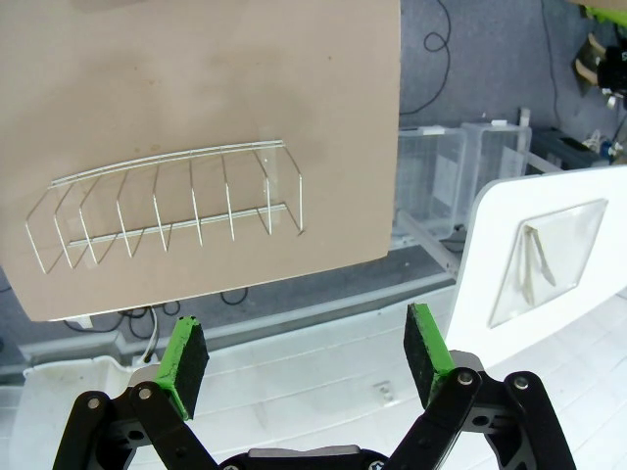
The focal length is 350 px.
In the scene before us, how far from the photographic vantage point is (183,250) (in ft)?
1.487

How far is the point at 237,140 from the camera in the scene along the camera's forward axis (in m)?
0.405

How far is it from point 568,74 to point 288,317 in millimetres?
2079

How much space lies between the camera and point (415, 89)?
52.46 inches

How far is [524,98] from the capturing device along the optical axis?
149.9 centimetres

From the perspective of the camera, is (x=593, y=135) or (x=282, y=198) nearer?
(x=282, y=198)

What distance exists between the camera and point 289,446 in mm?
1202

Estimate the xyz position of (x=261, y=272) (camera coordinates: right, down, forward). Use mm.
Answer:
(-76, 44, 507)

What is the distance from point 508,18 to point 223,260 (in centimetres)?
167.4

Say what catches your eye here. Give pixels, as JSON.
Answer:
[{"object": "wire rack", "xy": [171, 211]}]

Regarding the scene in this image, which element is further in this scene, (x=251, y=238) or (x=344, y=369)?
(x=344, y=369)

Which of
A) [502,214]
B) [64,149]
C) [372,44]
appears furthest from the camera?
[502,214]

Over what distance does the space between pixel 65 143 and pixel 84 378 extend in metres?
1.498

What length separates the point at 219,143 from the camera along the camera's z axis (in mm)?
401

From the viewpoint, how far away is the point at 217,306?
63.81 inches

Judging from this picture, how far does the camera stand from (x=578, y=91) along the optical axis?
157.7 cm

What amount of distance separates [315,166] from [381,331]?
1.403 meters

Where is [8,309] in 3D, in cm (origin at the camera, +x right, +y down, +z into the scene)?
(-149.3, 33.3, 125.5)
